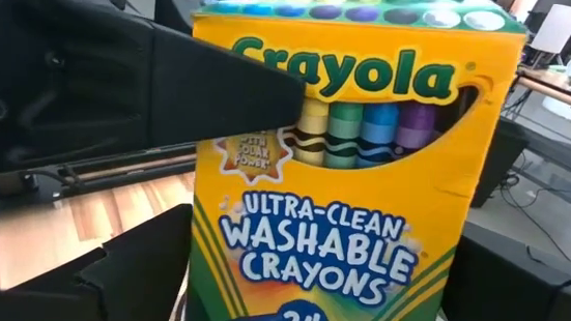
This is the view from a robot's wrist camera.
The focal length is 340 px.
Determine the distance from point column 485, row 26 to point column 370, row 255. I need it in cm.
approximately 5.6 cm
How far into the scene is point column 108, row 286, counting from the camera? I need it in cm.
approximately 5.9 cm
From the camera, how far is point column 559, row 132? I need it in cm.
approximately 335.4 cm
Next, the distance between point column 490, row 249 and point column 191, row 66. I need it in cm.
approximately 7.8 cm
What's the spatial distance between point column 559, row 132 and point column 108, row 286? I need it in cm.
approximately 426.5 cm
